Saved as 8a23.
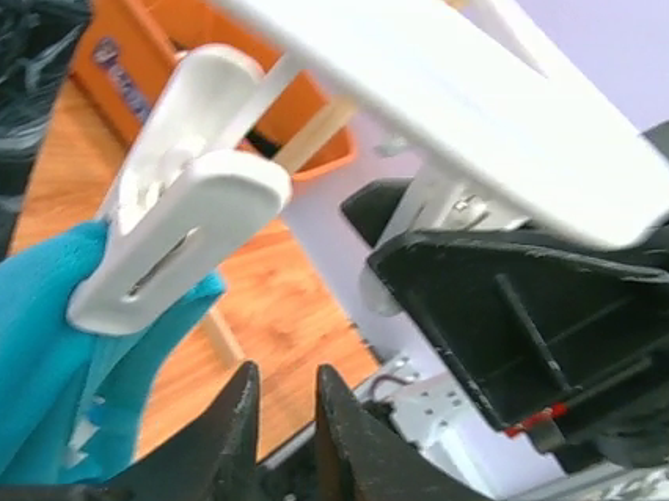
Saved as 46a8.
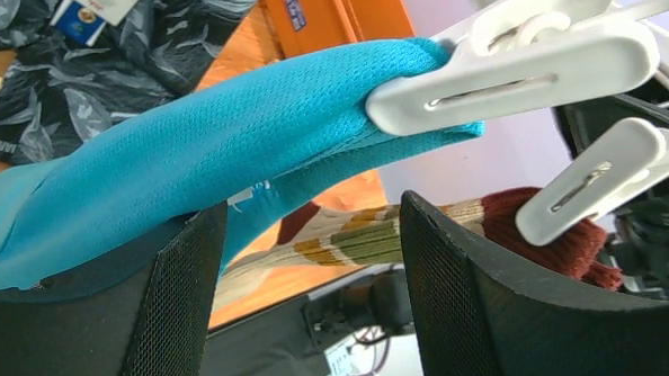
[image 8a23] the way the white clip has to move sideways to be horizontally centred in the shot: right.
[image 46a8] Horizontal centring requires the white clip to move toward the left.
